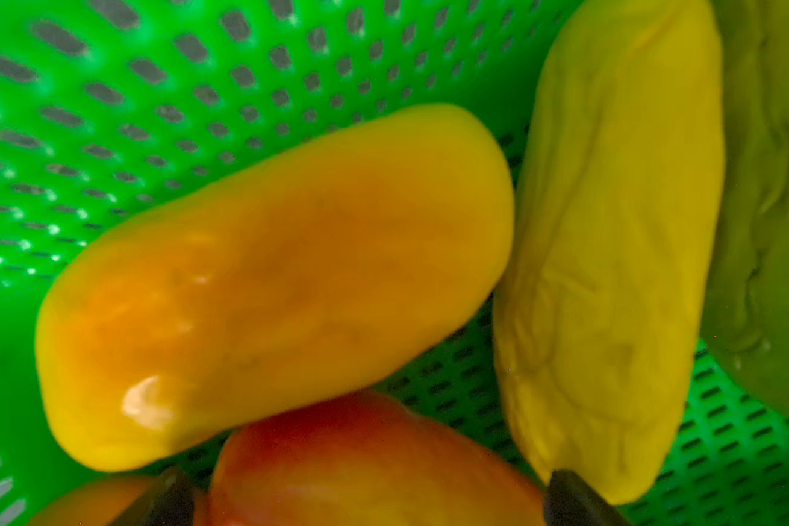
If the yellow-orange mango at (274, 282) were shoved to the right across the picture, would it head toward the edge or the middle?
the middle
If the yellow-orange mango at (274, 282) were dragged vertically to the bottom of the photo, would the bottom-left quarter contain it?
yes
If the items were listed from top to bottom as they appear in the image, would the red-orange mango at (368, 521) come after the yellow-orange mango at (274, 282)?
yes
